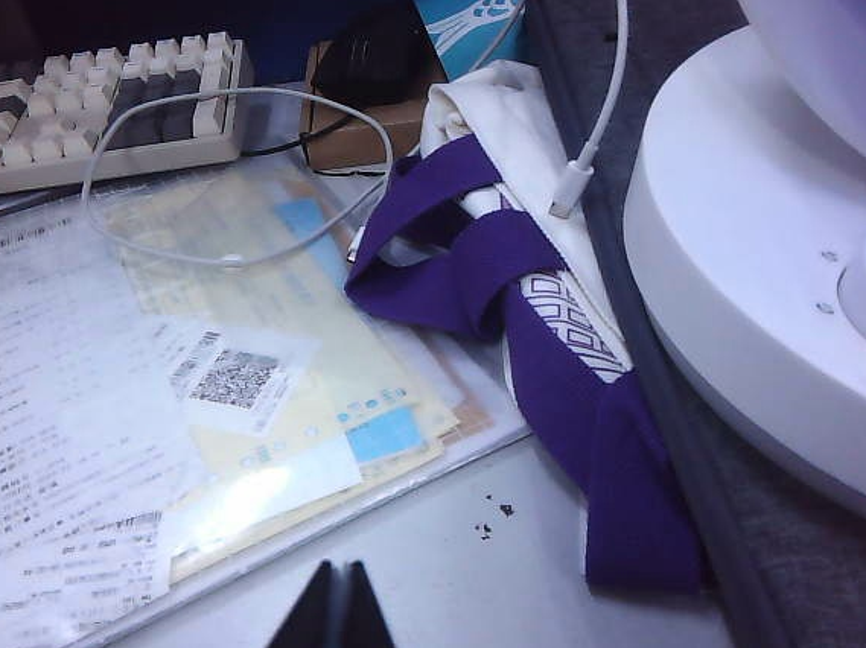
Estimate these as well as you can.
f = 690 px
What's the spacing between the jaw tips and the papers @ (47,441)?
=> 22.3 centimeters away.
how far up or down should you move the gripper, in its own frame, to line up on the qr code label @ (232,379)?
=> It's 9.8 centimeters down.
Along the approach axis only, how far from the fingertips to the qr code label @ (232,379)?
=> 16.7 centimeters in the pointing direction.
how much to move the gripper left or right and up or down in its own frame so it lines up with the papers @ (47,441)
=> Go 13.5 centimeters left and 11.0 centimeters down.
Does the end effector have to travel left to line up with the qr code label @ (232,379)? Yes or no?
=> yes
